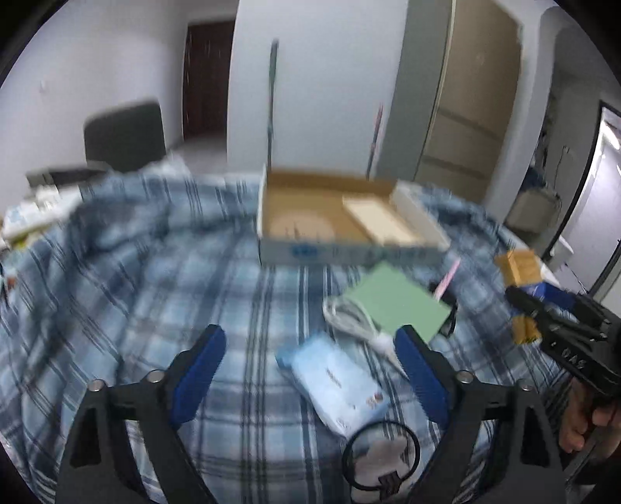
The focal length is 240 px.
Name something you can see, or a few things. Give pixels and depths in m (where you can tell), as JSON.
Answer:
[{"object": "pale blue tissue pack", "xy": [334, 382], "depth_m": 0.141}, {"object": "white plug", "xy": [382, 456]}]

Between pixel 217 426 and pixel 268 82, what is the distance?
1417 mm

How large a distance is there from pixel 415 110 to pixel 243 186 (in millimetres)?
1056

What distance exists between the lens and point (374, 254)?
0.26 metres

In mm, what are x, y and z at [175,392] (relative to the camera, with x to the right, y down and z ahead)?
(-43, 42, 59)

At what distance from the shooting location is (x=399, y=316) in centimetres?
20.8

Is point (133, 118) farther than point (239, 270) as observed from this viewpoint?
Yes

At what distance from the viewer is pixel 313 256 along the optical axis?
10.01 inches

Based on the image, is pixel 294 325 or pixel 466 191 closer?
pixel 294 325

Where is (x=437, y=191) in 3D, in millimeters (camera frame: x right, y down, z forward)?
(315, -174, 512)

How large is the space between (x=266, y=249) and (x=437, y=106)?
3.412 ft

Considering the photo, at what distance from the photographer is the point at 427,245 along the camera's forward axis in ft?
0.87

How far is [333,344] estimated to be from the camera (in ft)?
0.55

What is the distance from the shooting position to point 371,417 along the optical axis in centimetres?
12.7

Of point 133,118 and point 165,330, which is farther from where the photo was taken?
point 133,118

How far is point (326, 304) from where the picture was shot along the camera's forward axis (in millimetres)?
206

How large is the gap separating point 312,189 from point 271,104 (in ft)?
3.45

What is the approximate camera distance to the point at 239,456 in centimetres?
11.6
